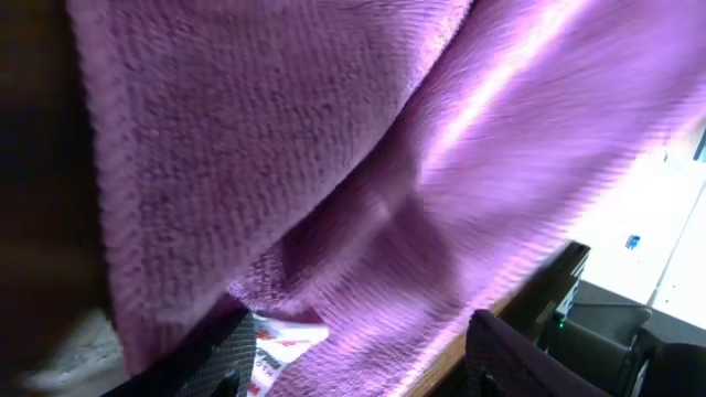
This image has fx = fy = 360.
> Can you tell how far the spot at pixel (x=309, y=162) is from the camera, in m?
~0.079 meters
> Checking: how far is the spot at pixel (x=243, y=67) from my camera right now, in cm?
~6.9 centimeters
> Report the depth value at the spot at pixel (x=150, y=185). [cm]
~6.4 centimeters
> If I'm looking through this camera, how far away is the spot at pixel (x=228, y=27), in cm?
~6.7 centimeters
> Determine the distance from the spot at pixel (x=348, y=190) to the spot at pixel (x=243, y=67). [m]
~0.051 meters
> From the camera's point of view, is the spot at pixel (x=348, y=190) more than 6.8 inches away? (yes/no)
no
